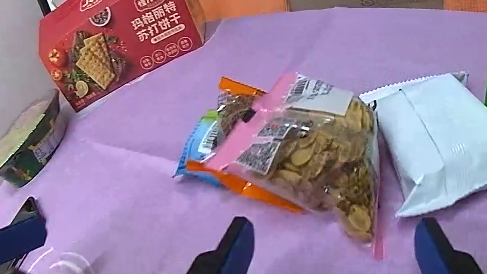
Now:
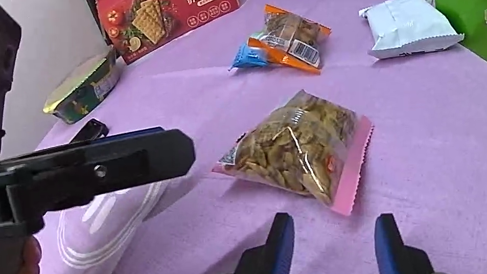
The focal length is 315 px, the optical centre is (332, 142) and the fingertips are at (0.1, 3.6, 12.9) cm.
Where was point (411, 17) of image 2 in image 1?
[459, 134]
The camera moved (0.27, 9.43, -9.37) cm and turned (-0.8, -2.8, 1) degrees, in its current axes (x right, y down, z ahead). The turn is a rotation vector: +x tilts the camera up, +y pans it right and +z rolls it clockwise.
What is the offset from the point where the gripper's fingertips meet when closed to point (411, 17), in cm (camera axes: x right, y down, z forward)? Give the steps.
Same point in image 1: (459, 134)
Lens distortion: too large to triangulate
Depth by eye ≈ 23.9 cm
Right of the camera ≈ 6.6 cm
Down from the camera ≈ -10.3 cm
From the fingertips = (right, down, depth) − fingertips = (6.6, -10.3, 23.9) − (0.1, 3.6, 12.9) = (6.5, -13.9, 11.0) cm
Would closing now pinch that exact spot? no
